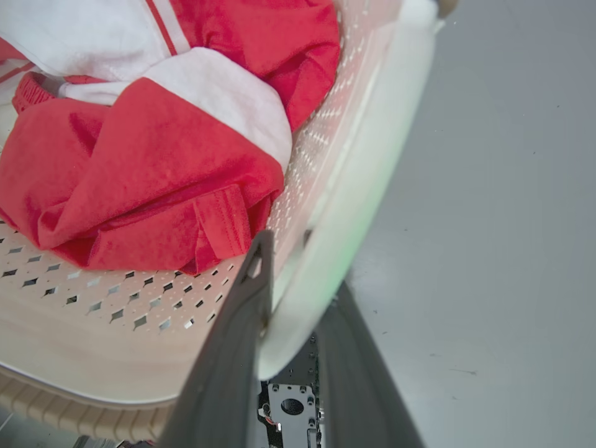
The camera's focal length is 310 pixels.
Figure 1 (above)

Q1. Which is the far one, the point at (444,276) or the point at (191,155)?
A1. point at (444,276)

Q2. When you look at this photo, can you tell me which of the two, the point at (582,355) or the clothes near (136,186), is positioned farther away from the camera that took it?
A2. point at (582,355)

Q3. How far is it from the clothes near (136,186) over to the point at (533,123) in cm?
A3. 45.6

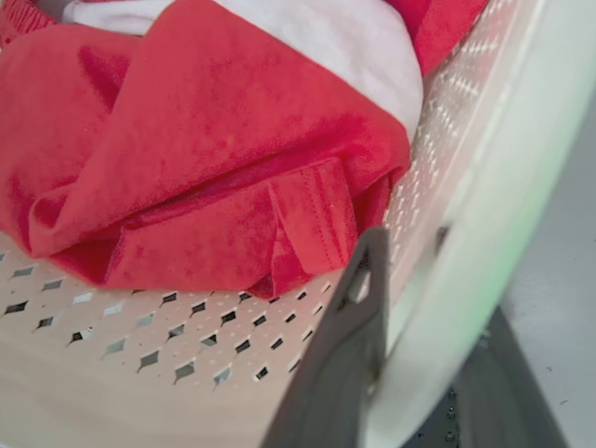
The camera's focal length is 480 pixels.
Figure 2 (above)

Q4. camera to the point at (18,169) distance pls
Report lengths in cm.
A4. 21.9

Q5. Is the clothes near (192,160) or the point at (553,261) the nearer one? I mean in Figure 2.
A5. clothes near (192,160)

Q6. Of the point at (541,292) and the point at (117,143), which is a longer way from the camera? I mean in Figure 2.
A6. point at (541,292)

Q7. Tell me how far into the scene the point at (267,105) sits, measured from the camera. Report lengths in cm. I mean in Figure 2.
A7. 18.2

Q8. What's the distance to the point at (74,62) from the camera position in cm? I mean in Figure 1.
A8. 19.1

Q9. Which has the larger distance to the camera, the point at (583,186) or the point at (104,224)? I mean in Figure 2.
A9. point at (583,186)

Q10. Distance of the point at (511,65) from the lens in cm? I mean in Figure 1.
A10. 36.7

